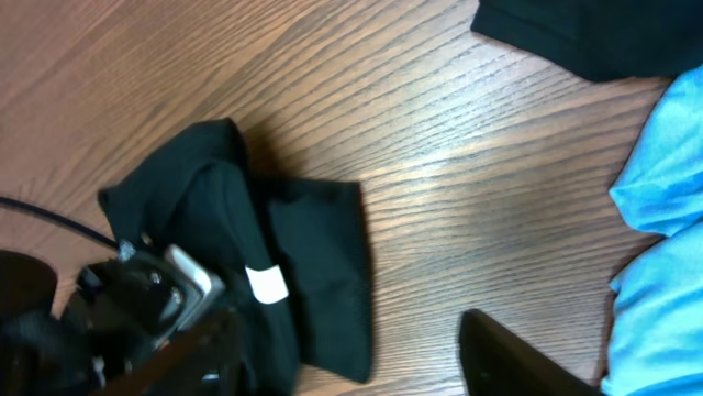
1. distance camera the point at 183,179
9.3 inches
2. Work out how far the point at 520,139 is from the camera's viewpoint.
8.5 inches
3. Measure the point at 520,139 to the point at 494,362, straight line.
6.9 inches
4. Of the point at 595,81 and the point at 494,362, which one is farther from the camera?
the point at 595,81
